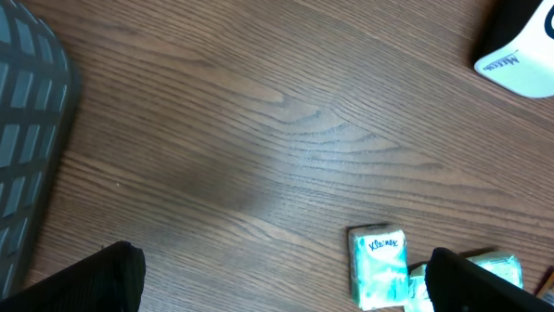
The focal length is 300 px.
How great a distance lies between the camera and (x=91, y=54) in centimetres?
27.0

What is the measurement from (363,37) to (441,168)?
16.0cm

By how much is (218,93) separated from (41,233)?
0.20m

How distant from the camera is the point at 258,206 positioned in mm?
296

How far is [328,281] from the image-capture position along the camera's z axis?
1.016ft

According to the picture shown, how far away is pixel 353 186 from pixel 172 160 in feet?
0.59

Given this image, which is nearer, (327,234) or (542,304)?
(542,304)

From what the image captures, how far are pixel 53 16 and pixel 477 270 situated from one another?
34.6cm

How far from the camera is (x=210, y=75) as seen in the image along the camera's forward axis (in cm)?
28.3

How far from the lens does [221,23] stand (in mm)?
282

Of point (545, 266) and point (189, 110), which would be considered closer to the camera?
point (189, 110)

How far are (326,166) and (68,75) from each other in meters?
0.23

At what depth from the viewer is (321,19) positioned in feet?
0.96

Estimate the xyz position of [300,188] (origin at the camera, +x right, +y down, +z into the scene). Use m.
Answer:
(0.023, 0.033, 0.300)

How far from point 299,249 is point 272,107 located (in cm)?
14.4

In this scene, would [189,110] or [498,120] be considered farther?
[498,120]

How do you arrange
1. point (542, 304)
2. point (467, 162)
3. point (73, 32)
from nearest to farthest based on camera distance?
1. point (542, 304)
2. point (73, 32)
3. point (467, 162)

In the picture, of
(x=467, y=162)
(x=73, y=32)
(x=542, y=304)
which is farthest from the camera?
(x=467, y=162)

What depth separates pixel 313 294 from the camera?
1.012 feet

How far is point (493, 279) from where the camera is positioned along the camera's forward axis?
7.1 cm

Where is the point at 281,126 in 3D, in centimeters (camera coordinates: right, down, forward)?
(0.5, -2.8, 29.4)

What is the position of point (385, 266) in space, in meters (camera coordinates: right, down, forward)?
(0.103, 0.105, 0.282)

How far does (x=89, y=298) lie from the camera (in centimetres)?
7.5
